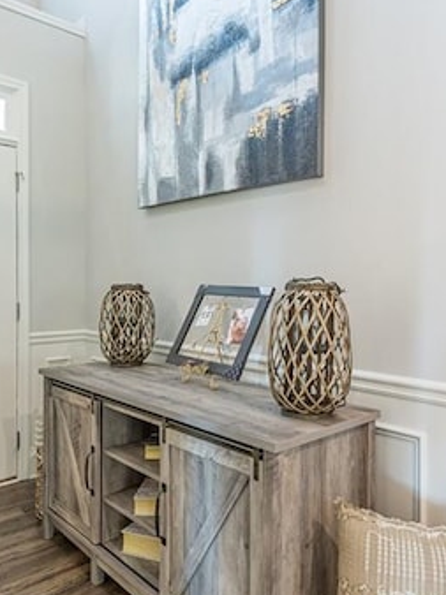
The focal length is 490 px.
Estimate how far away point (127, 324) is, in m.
2.35
